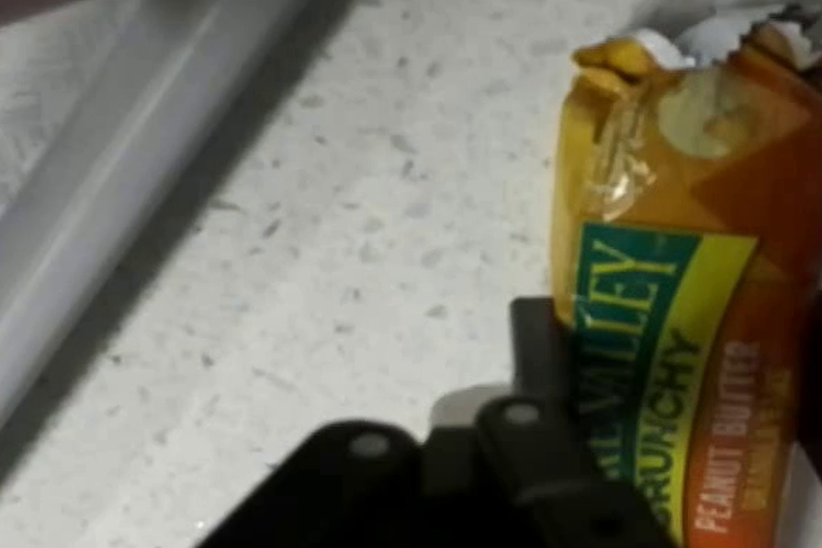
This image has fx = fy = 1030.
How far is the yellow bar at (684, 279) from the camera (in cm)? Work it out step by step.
Real size: about 3.8 cm
Edges: (549, 250), (808, 306)
Size in pixels = sqrt((808 - 549)^2 + (306 - 250)^2) = 265 px
Depth = focal length * real size / size in pixels = 1030 * 3.8 / 265 = 14.8 cm
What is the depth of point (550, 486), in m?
0.106
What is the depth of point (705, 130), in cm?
13.8
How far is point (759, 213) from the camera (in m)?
0.142
